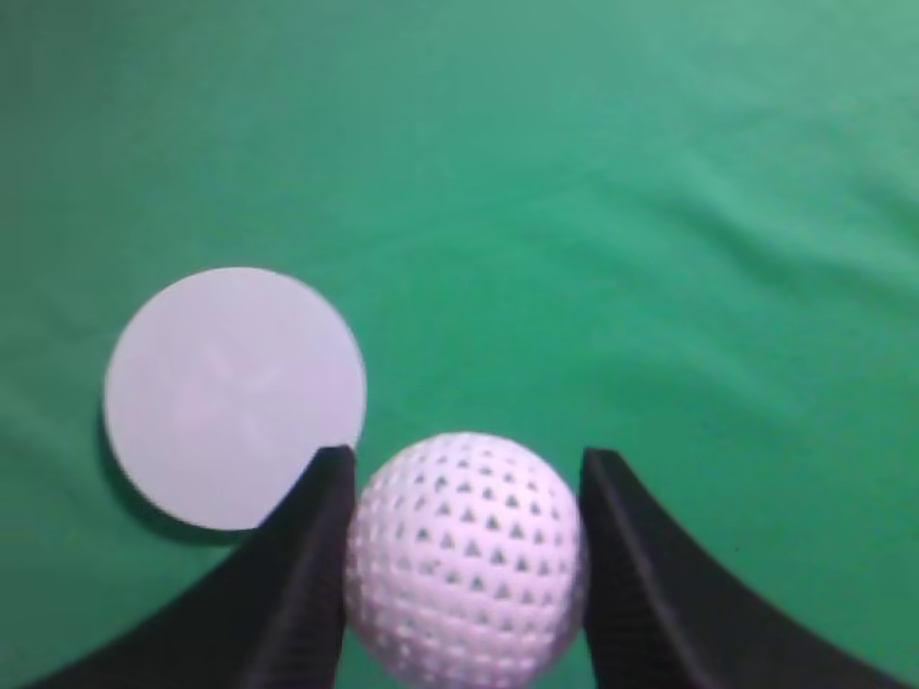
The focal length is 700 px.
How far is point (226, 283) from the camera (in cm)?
32.7
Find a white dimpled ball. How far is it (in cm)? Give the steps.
Position in the image: (463, 557)
Edges: (348, 560), (582, 560)
Span in the image = 582 − 348 = 234 px
Physical span ≈ 3.4 cm
Distance from the camera = focal length × physical span ÷ span in the image = 700 × 3.4 ÷ 234 = 10.2 cm
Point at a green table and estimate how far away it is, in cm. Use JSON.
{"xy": [646, 216], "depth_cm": 30.0}
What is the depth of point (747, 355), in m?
0.28
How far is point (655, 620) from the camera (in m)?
0.07
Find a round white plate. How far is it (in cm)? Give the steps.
Position in the image: (231, 392)
Edges: (126, 476), (332, 306)
Span in the image = √((332 − 126)² + (476 − 306)²) = 267 px
Physical span ≈ 12.0 cm
Distance from the camera = focal length × physical span ÷ span in the image = 700 × 12.0 ÷ 267 = 31.5 cm
